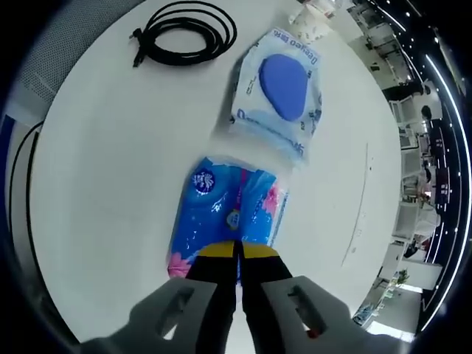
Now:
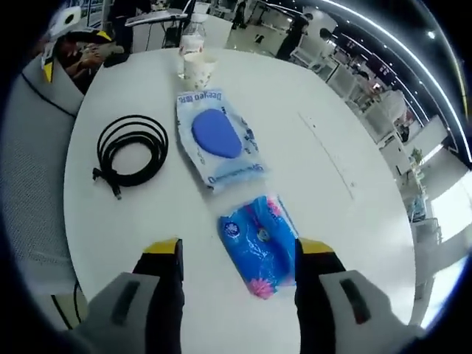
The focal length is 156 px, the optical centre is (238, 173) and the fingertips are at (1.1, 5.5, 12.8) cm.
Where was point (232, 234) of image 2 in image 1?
[199, 188]
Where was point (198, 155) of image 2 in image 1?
[249, 83]
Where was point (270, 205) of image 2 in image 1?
[270, 194]
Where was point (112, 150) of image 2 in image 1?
[170, 24]
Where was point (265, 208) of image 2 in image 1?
[262, 191]
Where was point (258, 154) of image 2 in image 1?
[310, 138]
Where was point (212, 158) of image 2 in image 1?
[261, 97]
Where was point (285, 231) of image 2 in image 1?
[259, 235]
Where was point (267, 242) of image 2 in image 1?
[231, 231]
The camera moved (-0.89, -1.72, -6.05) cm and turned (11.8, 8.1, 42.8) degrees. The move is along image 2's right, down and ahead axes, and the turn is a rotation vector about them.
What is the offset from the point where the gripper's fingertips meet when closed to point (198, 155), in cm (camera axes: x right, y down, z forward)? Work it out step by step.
Same point in image 1: (249, 83)
Lens distortion: too large to triangulate
Depth by eye ≈ 22.1 cm
Right of the camera = (x − centre x) × depth ÷ focal length = (198 − 238) × 22.1 ÷ 156 = -5.7 cm
Down from the camera = (y − centre y) × depth ÷ focal length = (155 − 173) × 22.1 ÷ 156 = -2.6 cm
From the fingertips = (right, down, depth) − fingertips = (-5.7, -2.6, 22.1) − (1.1, 5.5, 12.8) = (-6.8, -8.1, 9.3) cm
Is that point where the fingertips would close? no
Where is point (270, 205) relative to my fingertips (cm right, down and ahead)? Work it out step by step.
Same point in image 1: (270, 194)
Lens distortion: small
Without the rotation = (270, 194) rotated by (-11.8, -8.1, -42.8) degrees = (267, 204)
Parallax in x = 267 − 270 = -3 px, too small to triangulate
Depth by eye ≈ 18.1 cm
Right of the camera = (x − centre x) × depth ÷ focal length = (270 − 238) × 18.1 ÷ 156 = 3.7 cm
Down from the camera = (y − centre y) × depth ÷ focal length = (205 − 173) × 18.1 ÷ 156 = 3.7 cm
From the fingertips = (right, down, depth) − fingertips = (3.7, 3.7, 18.1) − (1.1, 5.5, 12.8) = (2.6, -1.8, 5.3) cm
Is that point where the fingertips would close? no
